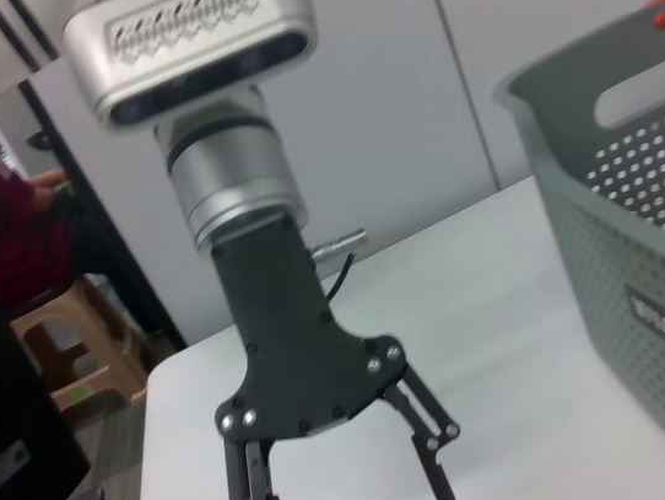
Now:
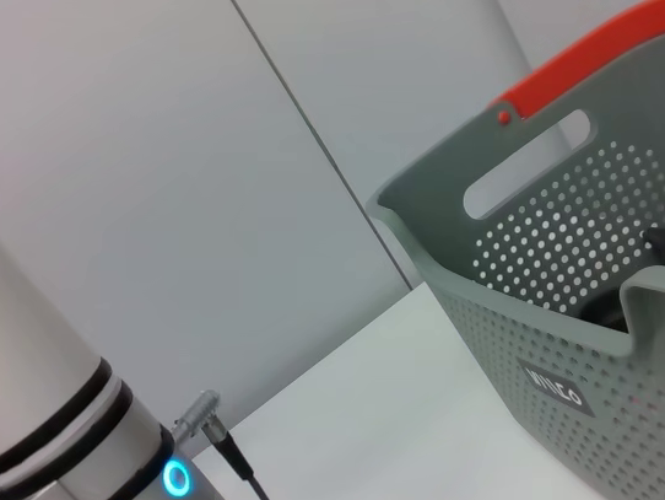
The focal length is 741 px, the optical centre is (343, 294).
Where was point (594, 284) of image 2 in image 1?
out of view
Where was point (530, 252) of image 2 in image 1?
[652, 174]
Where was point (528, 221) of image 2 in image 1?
[657, 140]
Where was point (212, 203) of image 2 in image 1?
[317, 58]
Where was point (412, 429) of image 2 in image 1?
[479, 330]
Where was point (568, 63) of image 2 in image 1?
out of view
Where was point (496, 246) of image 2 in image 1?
[617, 160]
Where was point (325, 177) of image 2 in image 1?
[438, 52]
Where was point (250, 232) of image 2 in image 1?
[349, 97]
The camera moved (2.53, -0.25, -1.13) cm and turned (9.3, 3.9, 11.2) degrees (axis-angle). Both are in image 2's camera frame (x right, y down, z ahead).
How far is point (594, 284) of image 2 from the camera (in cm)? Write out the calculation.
Same point in image 1: out of view, so can't triangulate
Depth: about 55.3 cm
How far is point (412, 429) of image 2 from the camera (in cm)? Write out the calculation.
Same point in image 1: (479, 330)
Lens distortion: small
With the camera's turn undone = (479, 330) rotated by (-9.3, -3.9, -11.2) degrees = (446, 428)
Parallax in x = 446 - 412 = 34 px
Pixels from centre = 446 - 343 = 103 px
Depth = (focal length * move right - pixels from centre * move ahead) / parallax = (741 * 2.53 - 103 * (-1.13)) / 34 = (1874.73 - (-116.39)) / 34 = 1991.12 / 34 = 58.6 cm
